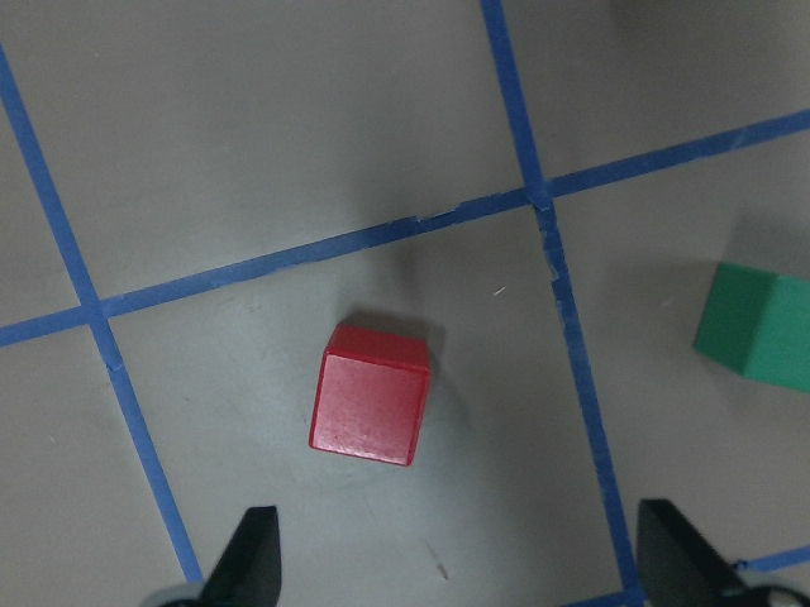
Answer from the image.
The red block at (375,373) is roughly 4.8 centimeters across.
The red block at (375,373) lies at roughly 25.8 centimeters from the camera.
